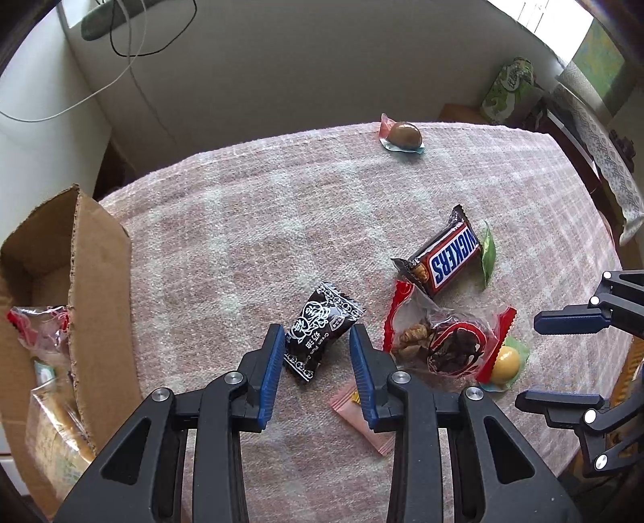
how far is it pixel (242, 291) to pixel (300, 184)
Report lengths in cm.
That's roughly 8.1 cm.

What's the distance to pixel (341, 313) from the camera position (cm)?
12.4 cm from the camera.

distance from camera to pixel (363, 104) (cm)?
Roughly 55.9 cm.

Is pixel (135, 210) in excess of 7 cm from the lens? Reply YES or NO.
YES

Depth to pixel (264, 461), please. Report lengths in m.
Close to 0.105 m.

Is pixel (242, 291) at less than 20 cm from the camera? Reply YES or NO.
YES

